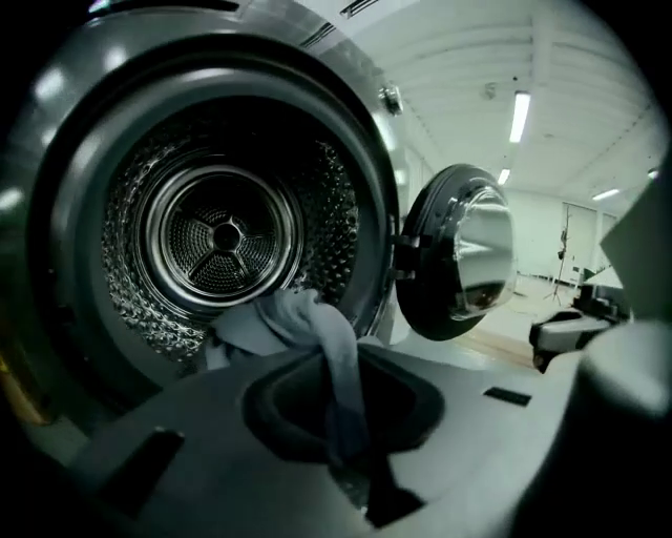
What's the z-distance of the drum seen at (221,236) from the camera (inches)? 17.9
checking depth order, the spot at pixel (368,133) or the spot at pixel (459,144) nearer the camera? spot at pixel (368,133)
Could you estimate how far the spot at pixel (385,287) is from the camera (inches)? 12.5
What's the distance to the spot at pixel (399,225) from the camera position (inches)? 11.8
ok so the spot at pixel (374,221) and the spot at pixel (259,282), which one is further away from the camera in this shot spot at pixel (259,282)
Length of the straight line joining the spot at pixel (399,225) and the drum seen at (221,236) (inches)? 21.1
